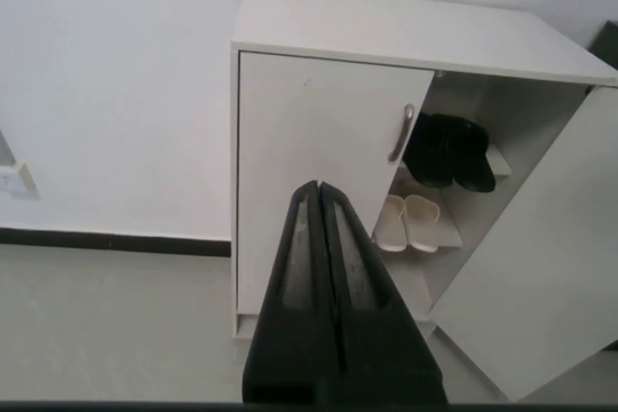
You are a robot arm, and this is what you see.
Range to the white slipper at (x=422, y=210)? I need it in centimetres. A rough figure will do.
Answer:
90
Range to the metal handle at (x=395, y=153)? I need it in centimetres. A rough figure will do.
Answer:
57
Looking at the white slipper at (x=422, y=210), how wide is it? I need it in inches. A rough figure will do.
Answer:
3
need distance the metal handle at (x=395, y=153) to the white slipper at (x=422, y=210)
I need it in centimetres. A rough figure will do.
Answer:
38
